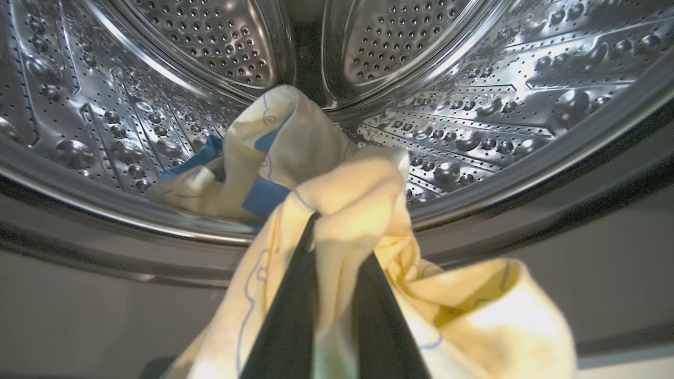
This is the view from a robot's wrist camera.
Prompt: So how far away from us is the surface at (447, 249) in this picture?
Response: 14.6cm.

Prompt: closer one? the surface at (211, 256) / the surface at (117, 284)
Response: The surface at (117, 284).

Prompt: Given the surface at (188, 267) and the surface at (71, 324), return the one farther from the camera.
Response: The surface at (188, 267).

